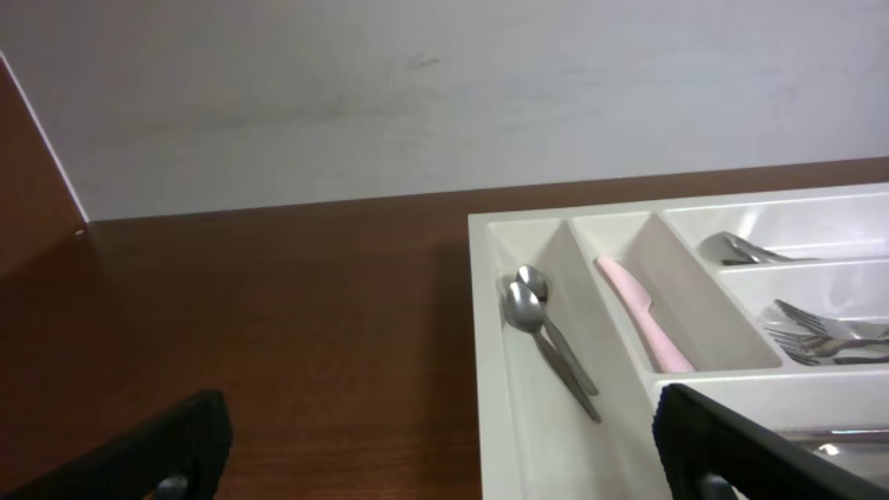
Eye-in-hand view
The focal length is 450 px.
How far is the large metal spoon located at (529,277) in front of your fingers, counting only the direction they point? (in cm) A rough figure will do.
Around 27 centimetres to go.
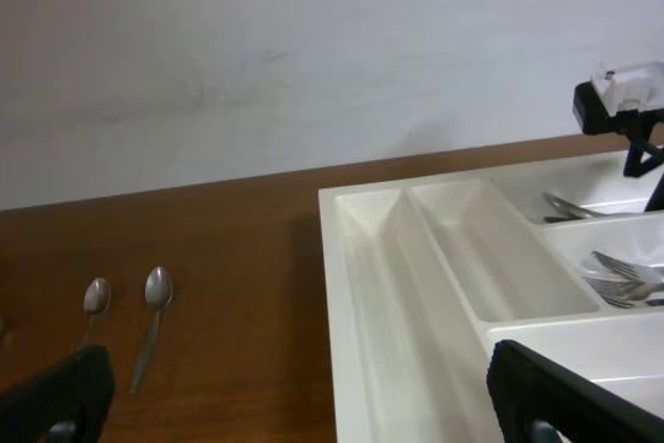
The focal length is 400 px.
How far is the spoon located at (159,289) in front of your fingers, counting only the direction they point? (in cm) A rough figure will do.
Around 26 centimetres to go.
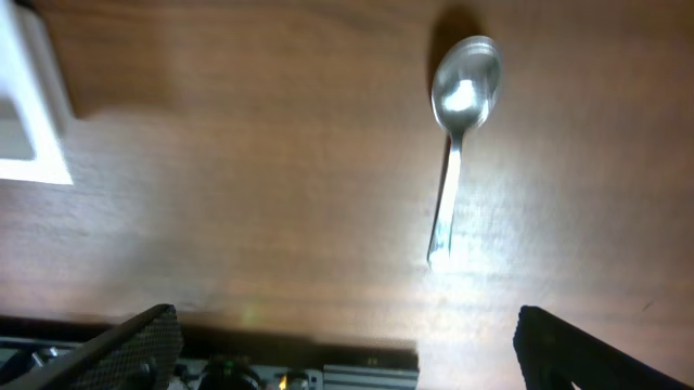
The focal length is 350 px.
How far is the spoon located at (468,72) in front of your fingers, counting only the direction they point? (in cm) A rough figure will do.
Around 17 centimetres to go.
